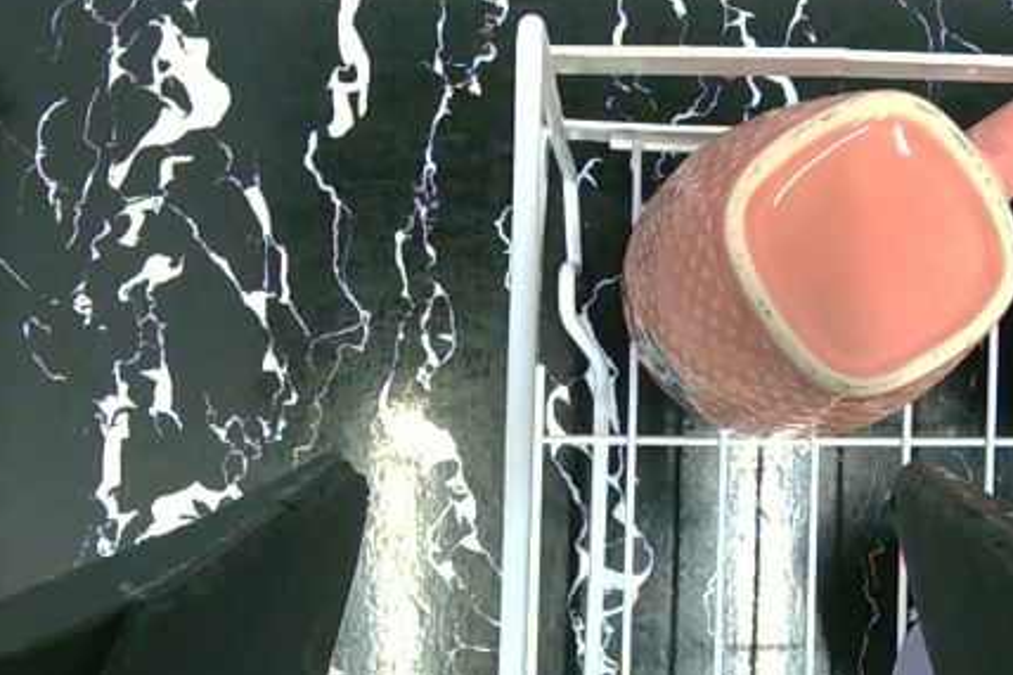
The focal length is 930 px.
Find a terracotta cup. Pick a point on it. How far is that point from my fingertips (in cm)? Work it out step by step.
Where the fingertips would meet: at (633, 476), depth ~ 14.9 cm
Terracotta cup: at (827, 254), depth ~ 16.1 cm
Ahead = object depth - fingertip depth = 16.1 - 14.9 = 1.2 cm
Right of the fingertips ~ 3.4 cm
Down from the fingertips ~ -3.7 cm
Distance = sqrt(ahead**2 + right**2 + down**2) = sqrt(1.2**2 + 3.4**2 + (-3.7)**2) = 5.2 cm
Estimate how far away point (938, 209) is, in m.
0.162
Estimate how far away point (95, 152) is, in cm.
30.0
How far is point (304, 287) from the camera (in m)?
0.303
